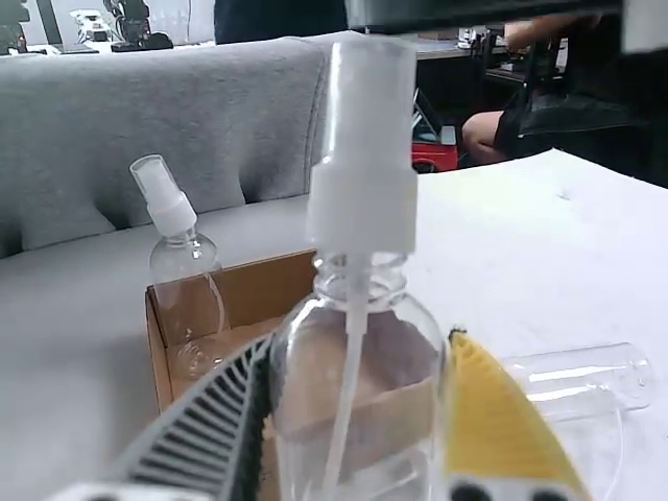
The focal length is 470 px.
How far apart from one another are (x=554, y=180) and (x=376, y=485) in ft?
1.728

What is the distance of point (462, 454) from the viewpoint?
8.5 cm

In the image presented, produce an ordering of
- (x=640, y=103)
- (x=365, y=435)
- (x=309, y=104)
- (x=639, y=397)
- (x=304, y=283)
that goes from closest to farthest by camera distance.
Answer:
(x=365, y=435) < (x=639, y=397) < (x=304, y=283) < (x=309, y=104) < (x=640, y=103)

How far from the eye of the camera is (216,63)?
0.409 meters

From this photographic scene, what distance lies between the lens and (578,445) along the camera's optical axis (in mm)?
255

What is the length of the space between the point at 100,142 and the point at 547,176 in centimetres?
47.9

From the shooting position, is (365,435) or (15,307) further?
(15,307)

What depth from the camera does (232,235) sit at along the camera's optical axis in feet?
1.576

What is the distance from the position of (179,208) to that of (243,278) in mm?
86

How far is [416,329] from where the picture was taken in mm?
105

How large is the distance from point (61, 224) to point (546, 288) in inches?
17.72

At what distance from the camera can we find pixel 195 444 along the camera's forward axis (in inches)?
3.33

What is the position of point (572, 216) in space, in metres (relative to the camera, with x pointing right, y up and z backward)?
(0.238, 0.037, -0.474)

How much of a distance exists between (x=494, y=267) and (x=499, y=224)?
0.082m

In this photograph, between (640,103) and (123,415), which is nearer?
(123,415)

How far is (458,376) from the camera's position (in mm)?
102

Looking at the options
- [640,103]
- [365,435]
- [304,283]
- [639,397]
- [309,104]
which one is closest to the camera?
[365,435]

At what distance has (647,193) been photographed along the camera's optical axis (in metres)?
0.504

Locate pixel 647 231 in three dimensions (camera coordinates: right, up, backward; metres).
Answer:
(0.290, 0.021, -0.438)

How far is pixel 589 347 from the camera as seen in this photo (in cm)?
31.5

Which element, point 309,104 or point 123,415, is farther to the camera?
point 309,104

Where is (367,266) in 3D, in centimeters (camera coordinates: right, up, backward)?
(0.7, -0.3, -9.7)
